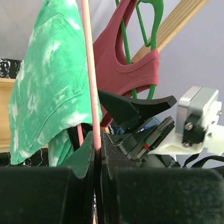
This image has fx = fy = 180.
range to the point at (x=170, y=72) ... 82 centimetres.
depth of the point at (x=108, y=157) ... 9 centimetres.
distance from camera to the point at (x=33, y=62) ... 25 centimetres.
